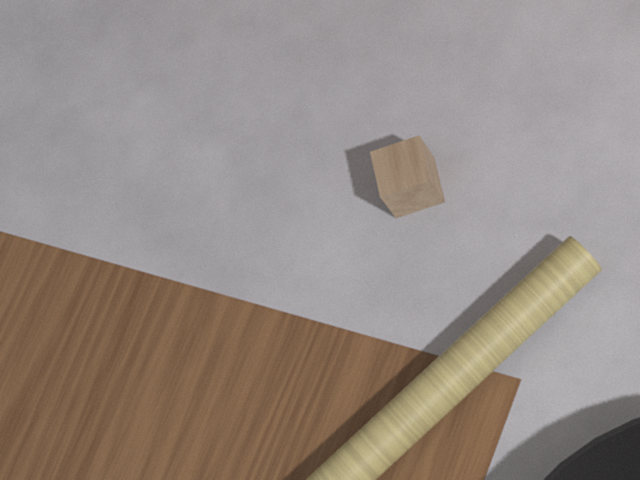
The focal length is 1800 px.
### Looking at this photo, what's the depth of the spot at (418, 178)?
The camera is 98.8cm from the spot at (418, 178).

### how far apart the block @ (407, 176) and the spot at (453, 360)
Approximately 11.2cm.

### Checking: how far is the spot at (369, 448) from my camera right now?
Close to 93.9cm.

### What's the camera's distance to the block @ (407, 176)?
Depth: 99.1cm.

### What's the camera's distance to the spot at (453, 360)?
I'd estimate 94.2cm.

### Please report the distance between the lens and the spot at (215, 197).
Depth: 106.5cm.

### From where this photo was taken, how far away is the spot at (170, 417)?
That's 101.6cm.

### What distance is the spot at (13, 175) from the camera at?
Depth: 112.3cm.

